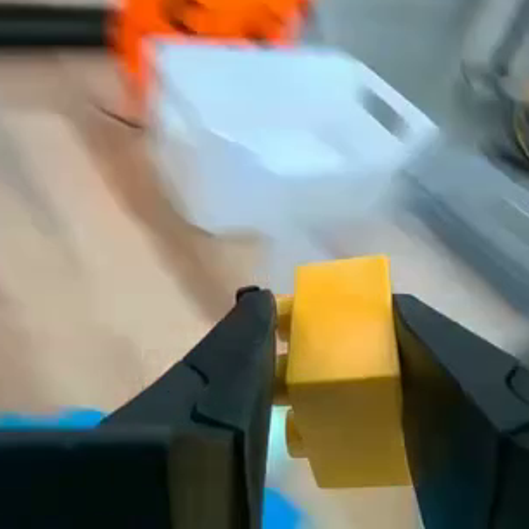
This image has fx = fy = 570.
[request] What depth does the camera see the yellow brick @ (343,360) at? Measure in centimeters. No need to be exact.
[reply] roughly 9 centimeters
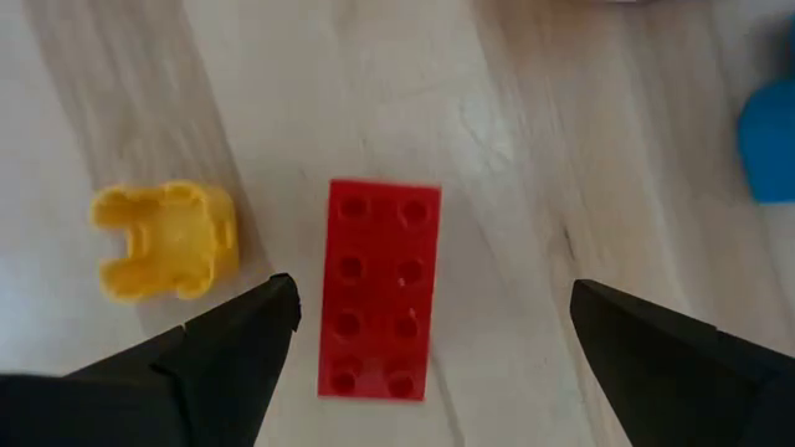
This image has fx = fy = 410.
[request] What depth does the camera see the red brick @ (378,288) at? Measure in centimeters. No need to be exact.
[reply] roughly 11 centimeters
